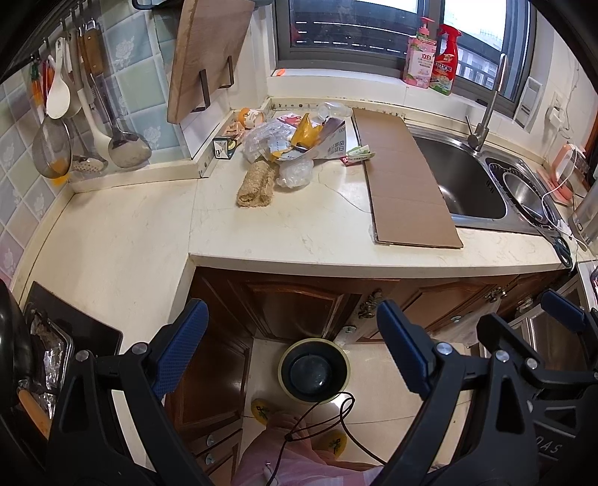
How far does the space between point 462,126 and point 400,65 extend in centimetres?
31.6

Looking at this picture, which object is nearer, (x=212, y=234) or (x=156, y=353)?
(x=156, y=353)

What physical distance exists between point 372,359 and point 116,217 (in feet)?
3.57

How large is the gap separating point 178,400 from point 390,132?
799 mm

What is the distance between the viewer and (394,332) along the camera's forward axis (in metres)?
0.09

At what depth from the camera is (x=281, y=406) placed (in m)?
0.81

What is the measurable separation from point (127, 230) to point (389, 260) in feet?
1.59

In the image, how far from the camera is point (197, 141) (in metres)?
0.44

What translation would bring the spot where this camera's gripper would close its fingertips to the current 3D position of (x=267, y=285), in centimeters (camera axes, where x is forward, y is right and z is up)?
(28.5, -5.1, -5.4)

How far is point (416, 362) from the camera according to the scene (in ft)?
0.22

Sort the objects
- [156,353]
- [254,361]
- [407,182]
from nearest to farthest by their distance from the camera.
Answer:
[156,353]
[407,182]
[254,361]

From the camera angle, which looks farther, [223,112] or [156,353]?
[223,112]

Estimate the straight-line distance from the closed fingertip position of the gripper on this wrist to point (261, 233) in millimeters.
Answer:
240

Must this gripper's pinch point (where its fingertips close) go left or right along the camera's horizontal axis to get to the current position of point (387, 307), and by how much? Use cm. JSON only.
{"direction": "right", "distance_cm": 4.5}

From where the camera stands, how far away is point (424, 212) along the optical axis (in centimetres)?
37.2

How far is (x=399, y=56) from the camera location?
1.952 feet

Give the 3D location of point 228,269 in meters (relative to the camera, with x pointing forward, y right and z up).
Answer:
(0.352, -0.105, -0.052)

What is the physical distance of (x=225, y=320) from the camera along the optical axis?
60.6cm

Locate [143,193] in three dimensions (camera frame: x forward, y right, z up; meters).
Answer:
(0.442, -0.346, 0.097)

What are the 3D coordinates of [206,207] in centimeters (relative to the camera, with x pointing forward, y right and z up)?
(40.3, -16.2, 5.4)

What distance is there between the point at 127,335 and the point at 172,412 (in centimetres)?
16.3

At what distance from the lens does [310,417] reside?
76.3 centimetres

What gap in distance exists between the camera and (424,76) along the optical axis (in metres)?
0.55

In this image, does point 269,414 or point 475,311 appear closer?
point 475,311

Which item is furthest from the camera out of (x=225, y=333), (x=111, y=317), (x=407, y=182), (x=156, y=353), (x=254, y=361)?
(x=254, y=361)

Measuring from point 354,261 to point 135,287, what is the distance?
1.151 ft

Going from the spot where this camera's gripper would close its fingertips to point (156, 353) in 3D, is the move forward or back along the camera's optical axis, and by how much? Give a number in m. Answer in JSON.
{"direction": "back", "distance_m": 0.065}
